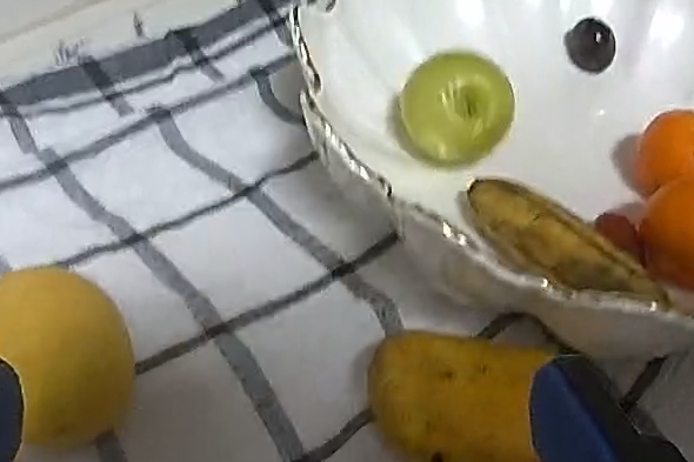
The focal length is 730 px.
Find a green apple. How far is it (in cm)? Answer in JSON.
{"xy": [455, 107], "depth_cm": 28.8}
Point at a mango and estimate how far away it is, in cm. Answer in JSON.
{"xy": [455, 404], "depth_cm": 19.7}
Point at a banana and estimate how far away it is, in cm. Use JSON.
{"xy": [555, 246], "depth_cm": 24.0}
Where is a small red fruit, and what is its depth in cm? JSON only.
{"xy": [620, 234], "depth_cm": 25.1}
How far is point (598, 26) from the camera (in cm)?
35.6
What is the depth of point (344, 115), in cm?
28.7
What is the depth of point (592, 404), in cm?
8.9
